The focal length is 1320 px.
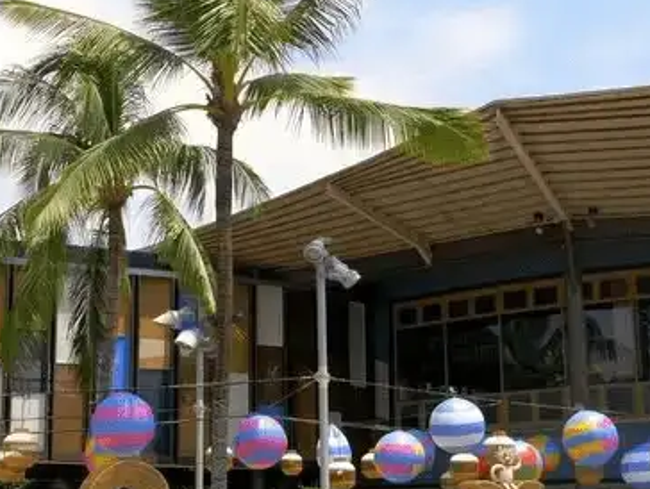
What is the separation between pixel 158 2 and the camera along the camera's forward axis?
18937 mm

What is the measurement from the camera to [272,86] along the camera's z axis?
1900 centimetres

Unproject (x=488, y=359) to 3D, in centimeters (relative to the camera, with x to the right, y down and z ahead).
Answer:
(398, 283, 3285)

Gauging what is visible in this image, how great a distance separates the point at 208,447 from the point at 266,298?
4772 mm

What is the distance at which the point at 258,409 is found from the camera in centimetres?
3268

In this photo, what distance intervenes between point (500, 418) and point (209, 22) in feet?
53.4

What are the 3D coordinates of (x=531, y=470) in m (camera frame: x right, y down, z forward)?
(3.54, 3.90, 23.13)

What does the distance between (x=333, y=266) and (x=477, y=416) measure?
319 cm

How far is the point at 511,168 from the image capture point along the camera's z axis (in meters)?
25.8

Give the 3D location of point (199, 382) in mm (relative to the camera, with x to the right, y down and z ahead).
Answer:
(-1934, 2130, 20224)

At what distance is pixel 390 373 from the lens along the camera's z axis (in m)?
34.9

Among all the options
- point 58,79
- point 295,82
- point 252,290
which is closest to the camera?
point 295,82

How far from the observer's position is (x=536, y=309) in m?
32.0

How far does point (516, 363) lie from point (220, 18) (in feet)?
54.4

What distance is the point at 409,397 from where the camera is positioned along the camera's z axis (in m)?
34.4

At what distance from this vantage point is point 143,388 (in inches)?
1241

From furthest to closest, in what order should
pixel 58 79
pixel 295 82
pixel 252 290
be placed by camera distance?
pixel 252 290
pixel 58 79
pixel 295 82

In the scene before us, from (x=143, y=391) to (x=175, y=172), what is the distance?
38.7ft

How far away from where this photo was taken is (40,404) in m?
30.7

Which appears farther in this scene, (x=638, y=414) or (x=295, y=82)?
(x=638, y=414)

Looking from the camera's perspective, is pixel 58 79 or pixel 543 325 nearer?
pixel 58 79

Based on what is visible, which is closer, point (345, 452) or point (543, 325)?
point (345, 452)

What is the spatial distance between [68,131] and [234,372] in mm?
11806
